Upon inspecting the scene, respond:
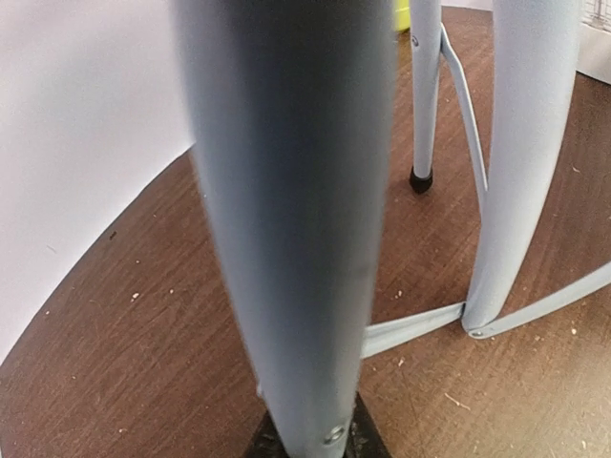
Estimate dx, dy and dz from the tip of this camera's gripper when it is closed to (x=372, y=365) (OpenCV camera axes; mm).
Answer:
(37, 28, 99)

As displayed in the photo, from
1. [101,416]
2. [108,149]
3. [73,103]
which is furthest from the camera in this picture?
[108,149]

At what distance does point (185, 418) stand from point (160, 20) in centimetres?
48.5

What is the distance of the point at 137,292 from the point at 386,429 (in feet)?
0.907

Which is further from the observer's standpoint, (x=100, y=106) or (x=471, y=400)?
(x=100, y=106)

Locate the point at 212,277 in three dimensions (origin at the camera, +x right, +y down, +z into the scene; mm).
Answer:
(-92, 35, 281)

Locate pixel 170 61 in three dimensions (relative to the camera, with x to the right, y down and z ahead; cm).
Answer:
(-20.9, -25.8, 39.0)

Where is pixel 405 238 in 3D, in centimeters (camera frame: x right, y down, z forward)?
(7.0, 0.0, 23.9)

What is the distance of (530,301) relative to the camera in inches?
6.93

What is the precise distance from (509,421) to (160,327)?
285 millimetres

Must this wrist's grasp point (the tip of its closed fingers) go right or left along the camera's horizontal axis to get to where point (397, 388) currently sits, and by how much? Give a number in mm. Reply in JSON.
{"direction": "right", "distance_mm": 50}

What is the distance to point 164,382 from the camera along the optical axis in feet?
0.763

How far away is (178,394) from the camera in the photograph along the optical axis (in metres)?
0.222

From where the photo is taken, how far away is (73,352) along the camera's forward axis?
29.0 centimetres

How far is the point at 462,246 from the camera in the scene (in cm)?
21.7

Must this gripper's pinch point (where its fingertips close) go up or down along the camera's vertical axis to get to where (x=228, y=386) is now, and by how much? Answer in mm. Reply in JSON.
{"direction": "down", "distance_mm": 56}

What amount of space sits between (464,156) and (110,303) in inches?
15.78

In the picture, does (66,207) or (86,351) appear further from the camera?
(66,207)

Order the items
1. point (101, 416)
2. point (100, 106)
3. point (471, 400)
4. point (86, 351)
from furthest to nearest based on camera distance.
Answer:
1. point (100, 106)
2. point (86, 351)
3. point (101, 416)
4. point (471, 400)

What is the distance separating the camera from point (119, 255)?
35.9 cm

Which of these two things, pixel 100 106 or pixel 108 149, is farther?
pixel 108 149

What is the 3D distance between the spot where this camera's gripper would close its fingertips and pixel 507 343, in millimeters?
142

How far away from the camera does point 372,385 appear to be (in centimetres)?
18.5

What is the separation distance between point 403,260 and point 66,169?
451mm

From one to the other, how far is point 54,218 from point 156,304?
26.2 cm

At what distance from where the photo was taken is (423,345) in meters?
0.188

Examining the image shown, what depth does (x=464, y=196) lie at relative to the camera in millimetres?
241
